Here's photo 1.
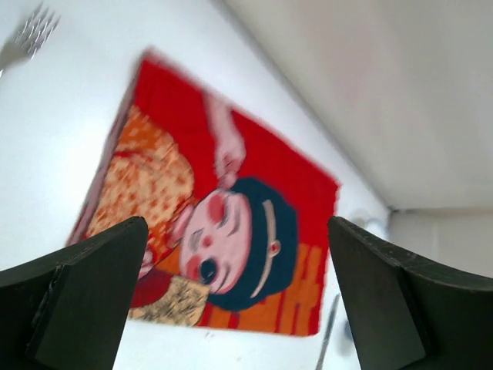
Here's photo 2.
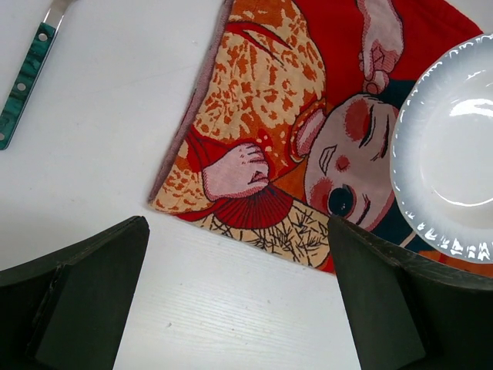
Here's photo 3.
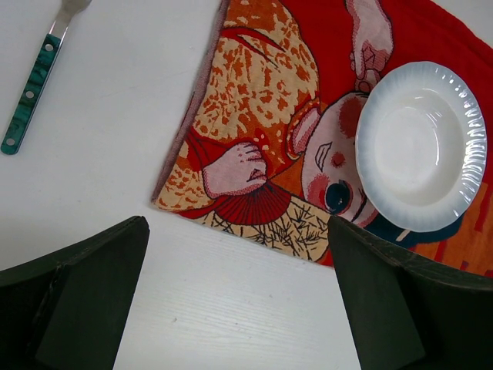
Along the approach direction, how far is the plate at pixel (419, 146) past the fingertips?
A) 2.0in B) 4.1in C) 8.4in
C
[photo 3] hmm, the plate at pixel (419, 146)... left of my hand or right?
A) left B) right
B
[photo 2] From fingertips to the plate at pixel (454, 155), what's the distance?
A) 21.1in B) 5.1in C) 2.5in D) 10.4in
D
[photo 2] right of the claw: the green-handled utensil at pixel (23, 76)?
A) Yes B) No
B
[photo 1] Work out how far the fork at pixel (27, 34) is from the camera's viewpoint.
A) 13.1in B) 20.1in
A
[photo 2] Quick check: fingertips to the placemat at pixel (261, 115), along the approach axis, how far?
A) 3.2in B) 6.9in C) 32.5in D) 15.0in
B
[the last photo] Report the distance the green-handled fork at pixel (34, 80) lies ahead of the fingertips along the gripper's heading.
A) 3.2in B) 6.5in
B
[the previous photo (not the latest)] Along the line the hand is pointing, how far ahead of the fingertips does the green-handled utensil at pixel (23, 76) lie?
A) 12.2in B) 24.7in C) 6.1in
C
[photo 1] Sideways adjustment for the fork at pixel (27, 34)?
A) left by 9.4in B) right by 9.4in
A
